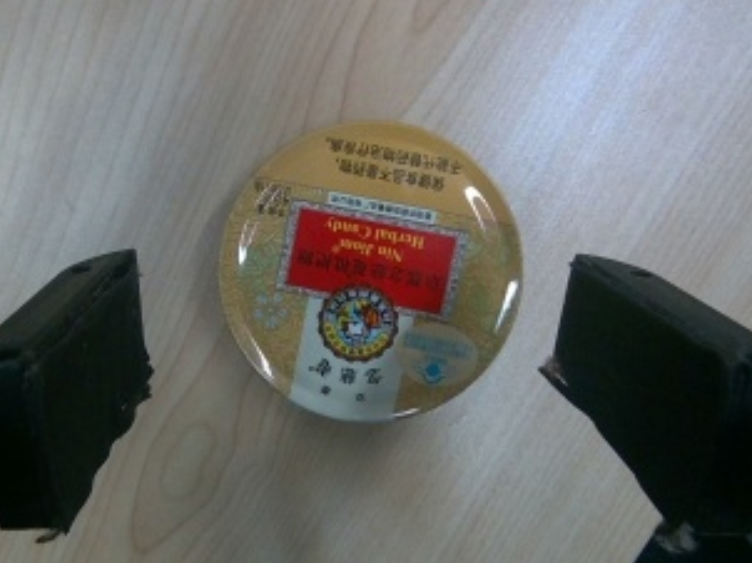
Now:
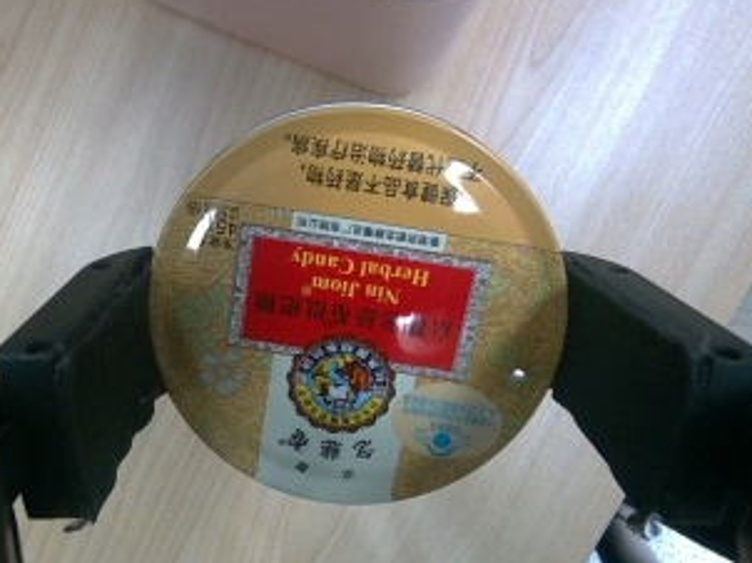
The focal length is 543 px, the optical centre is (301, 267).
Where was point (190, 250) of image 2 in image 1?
moved
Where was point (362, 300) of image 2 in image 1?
moved
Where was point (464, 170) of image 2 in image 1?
moved
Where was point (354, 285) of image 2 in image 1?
moved
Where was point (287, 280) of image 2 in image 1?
moved
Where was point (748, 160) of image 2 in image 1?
out of view
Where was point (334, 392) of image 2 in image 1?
moved
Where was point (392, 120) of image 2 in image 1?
moved
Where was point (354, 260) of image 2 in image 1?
moved
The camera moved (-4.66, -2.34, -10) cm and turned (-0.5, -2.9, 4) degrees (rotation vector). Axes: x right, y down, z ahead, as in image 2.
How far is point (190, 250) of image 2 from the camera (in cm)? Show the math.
Same point in image 1: it moved, so can't triangulate
Estimated depth: about 8.7 cm
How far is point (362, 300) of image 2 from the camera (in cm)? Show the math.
Same point in image 1: it moved, so can't triangulate
Estimated depth: about 8.6 cm
